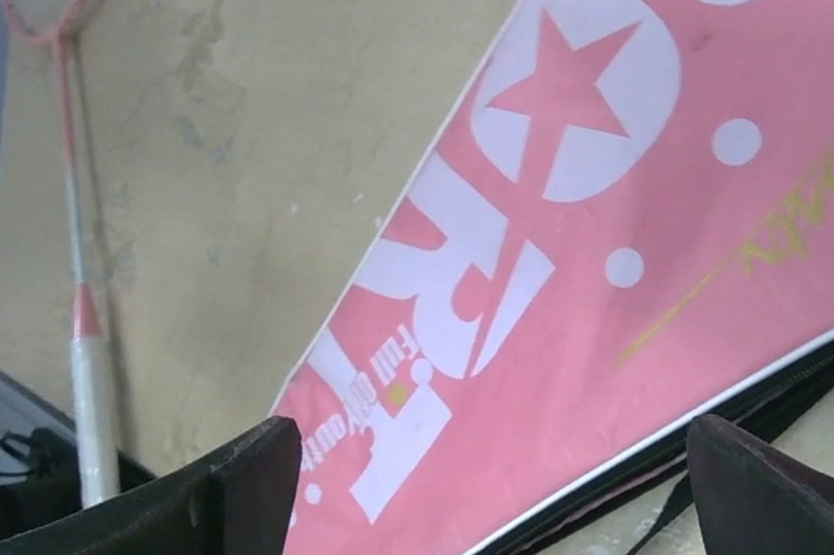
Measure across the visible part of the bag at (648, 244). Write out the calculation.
Physical size ≈ 21.4 cm
Opposite edges: (501, 31), (776, 429)
Size in the image = √((776 − 501)² + (429 − 31)²) = 484 px
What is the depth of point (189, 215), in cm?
48.9
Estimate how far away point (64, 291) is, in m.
0.588
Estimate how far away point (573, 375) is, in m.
0.290
